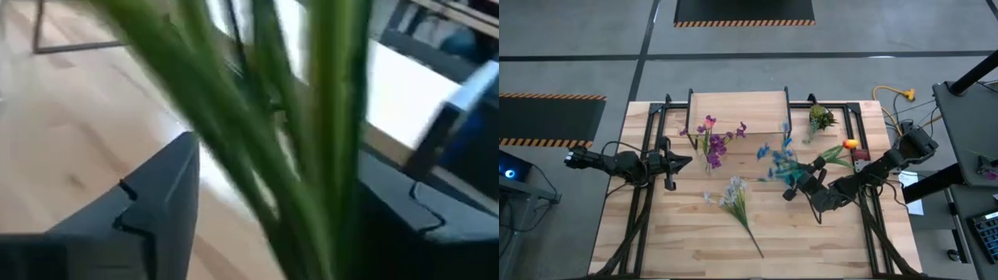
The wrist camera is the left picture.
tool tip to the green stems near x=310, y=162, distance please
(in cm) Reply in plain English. The gap between the jaw tips and the green stems near x=310, y=162 is about 3.6 cm.
